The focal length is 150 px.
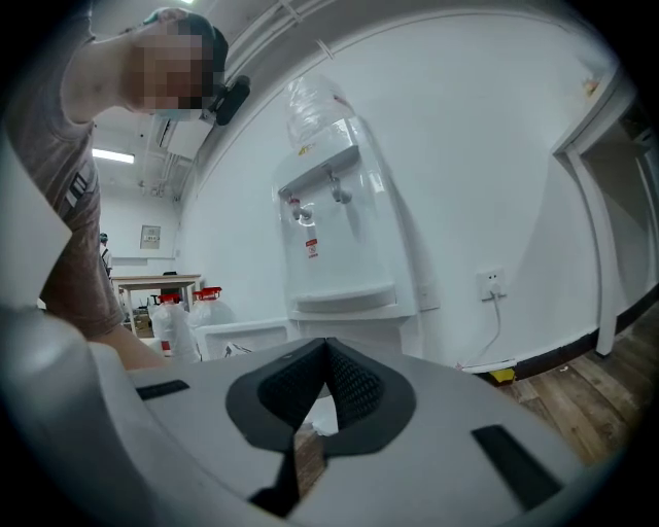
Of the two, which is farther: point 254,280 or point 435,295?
point 254,280

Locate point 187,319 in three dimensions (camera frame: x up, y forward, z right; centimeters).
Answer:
(-31.6, 64.1, -75.7)

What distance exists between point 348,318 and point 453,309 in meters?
0.374

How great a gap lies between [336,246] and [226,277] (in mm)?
1222

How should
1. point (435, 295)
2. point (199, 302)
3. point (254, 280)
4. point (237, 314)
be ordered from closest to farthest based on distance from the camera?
point (435, 295), point (199, 302), point (254, 280), point (237, 314)

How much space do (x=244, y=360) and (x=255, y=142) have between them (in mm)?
1575

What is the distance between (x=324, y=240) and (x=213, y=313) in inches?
29.93

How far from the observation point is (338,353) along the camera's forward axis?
0.296 feet

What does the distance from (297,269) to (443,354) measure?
0.542 m

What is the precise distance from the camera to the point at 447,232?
0.419m

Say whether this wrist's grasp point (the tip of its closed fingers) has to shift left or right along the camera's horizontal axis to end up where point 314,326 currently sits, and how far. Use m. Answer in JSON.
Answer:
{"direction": "left", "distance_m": 0.029}

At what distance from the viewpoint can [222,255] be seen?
1222 millimetres

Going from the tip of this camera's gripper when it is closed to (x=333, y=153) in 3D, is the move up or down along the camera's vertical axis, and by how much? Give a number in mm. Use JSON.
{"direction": "up", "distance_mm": 293}

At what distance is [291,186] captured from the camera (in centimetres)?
38.9

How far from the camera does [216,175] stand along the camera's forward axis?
154.9cm

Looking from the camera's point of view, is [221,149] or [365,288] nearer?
[365,288]

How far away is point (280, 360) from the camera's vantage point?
2.85 inches

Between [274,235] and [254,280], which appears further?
[254,280]

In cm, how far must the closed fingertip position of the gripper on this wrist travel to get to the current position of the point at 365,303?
17.4

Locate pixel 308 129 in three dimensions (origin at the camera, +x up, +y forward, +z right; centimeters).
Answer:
(44.4, 42.9, -6.7)

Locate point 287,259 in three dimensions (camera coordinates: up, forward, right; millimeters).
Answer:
(3, 387, -103)

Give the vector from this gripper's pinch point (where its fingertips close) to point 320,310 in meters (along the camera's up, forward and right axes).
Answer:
(-0.050, 0.209, -0.009)

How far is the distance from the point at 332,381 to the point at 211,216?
199.0cm

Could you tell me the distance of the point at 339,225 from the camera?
13.36 inches

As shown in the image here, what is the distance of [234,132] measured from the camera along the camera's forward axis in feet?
4.751

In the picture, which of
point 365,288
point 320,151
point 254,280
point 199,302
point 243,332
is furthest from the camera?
point 254,280

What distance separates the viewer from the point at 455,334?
1.271 feet
